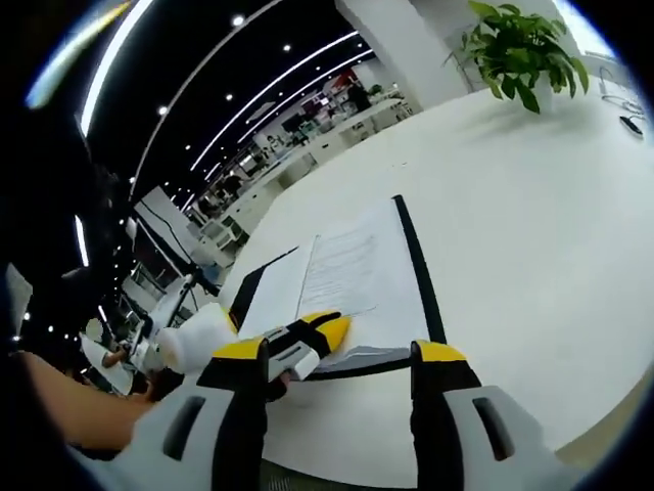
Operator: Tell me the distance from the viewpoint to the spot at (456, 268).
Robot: 0.219 meters.
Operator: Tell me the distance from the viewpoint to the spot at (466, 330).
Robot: 0.165 meters.
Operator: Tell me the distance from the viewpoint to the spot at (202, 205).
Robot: 4.830 meters.
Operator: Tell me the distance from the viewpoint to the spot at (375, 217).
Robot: 0.386 meters.
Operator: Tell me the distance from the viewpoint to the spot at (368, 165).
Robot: 0.656 meters.
